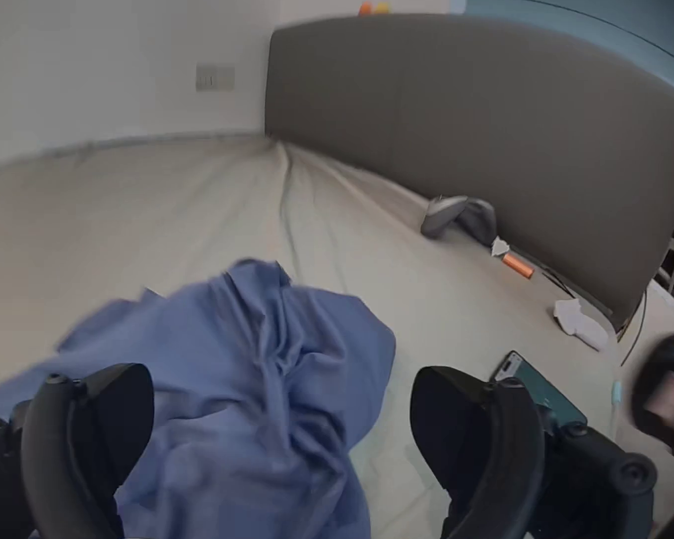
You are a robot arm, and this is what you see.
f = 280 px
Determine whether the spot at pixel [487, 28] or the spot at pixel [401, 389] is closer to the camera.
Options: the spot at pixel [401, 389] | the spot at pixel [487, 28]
the spot at pixel [401, 389]
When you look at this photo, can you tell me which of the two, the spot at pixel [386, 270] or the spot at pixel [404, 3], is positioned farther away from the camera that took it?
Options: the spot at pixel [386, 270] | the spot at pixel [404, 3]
the spot at pixel [404, 3]
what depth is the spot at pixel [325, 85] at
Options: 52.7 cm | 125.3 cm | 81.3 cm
81.3 cm
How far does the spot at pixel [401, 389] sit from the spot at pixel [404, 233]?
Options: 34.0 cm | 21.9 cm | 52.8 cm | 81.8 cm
34.0 cm
